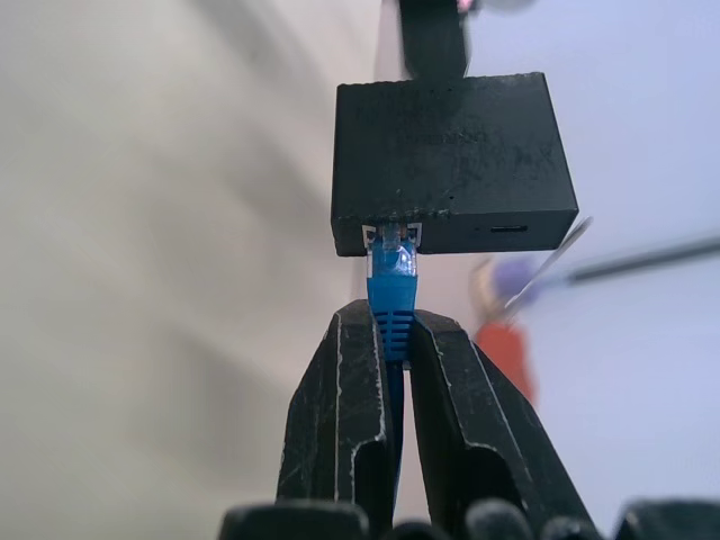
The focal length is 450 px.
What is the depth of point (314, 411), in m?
0.065
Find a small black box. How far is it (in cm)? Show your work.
Position in the image: (461, 156)
Opposite edges: (333, 173), (565, 160)
Size in pixels = √((565 - 333)² + (173 - 160)²) = 232 px
Actual size ≈ 5.9 cm
Depth = focal length × actual size / size in pixels = 450 × 5.9 / 232 = 11.4 cm
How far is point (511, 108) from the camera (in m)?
0.120
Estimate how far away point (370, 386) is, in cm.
6.5
